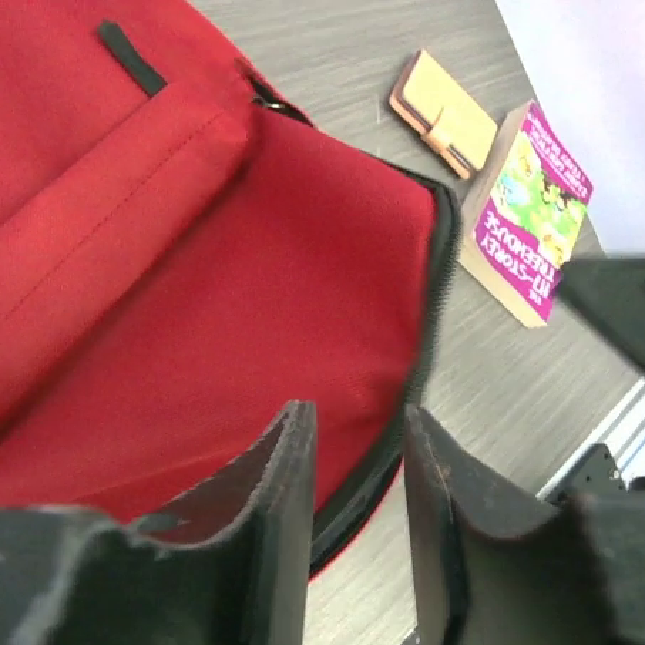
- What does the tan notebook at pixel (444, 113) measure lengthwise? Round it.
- 0.11 metres
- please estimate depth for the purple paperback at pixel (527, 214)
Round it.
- 0.55 metres
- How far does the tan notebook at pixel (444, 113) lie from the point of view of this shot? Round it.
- 0.51 metres
